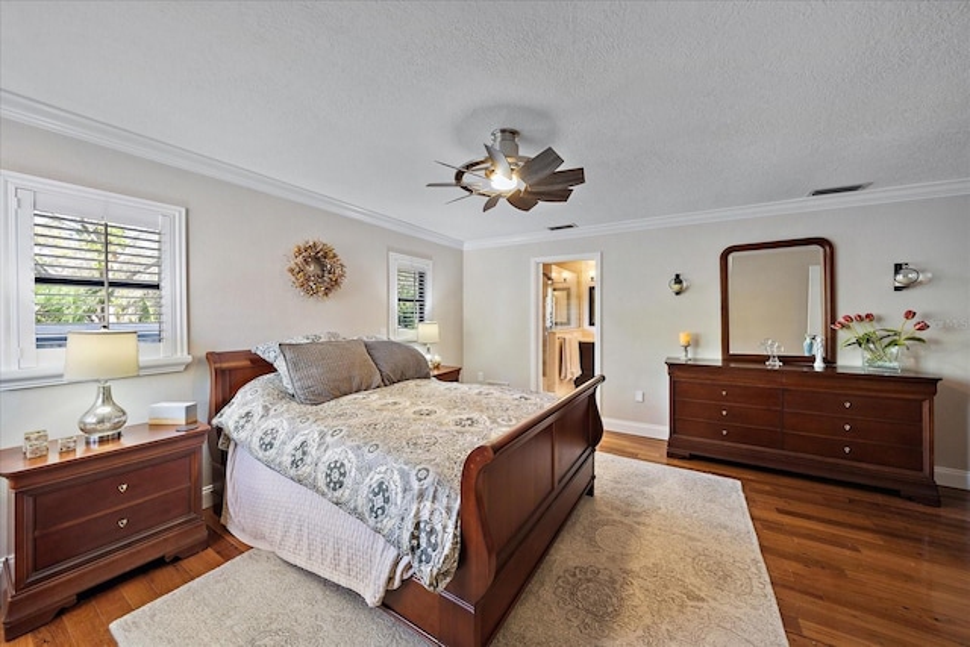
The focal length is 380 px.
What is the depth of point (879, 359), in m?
3.305
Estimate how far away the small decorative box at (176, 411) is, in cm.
234.0
